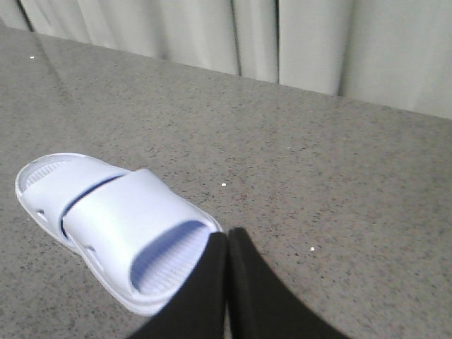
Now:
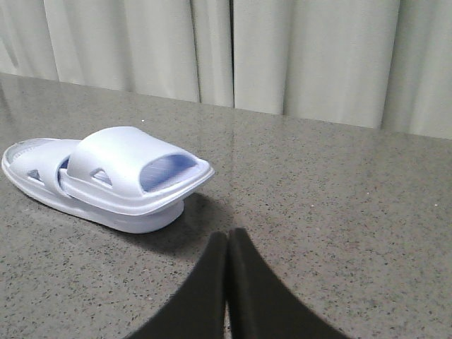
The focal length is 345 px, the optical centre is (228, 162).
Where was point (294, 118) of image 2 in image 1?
[352, 101]
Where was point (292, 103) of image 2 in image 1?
[351, 80]
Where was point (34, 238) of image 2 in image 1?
[44, 287]
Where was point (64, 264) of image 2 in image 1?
[69, 329]
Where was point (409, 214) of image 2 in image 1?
out of view
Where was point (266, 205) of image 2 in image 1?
[298, 256]
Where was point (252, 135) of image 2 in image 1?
[295, 131]
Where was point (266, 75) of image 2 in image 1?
[318, 47]
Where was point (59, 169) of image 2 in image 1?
[62, 218]
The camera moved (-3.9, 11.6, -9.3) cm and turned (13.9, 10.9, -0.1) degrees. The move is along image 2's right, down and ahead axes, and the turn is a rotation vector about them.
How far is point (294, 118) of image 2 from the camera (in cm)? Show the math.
Match in image 1: (352, 101)
Lens distortion: small
Without the rotation = (352, 101) rotated by (-13.9, -10.9, 0.1) degrees = (281, 187)
Shift in y = 187 − 118 = 69 px
Pixels from centre = 187 − 162 = 25 px
Depth = (focal length × move down − pixels from centre × move ahead) ÷ shift = (345 × 11.6 − 25 × (-9.3)) ÷ 69 = (4002 − (-232.5)) ÷ 69 = 4234.5 ÷ 69 = 61.4 cm
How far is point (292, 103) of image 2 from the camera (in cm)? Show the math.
Match in image 1: (351, 80)
Lens distortion: small
Without the rotation = (351, 80) rotated by (-13.9, -10.9, 0.1) degrees = (279, 167)
Shift in y = 167 − 103 = 64 px
Pixels from centre = 167 − 162 = 5 px
Depth = (focal length × move down − pixels from centre × move ahead) ÷ shift = (345 × 11.6 − 5 × (-9.3)) ÷ 64 = (4002 − (-46.5)) ÷ 64 = 4048.5 ÷ 64 = 63.3 cm
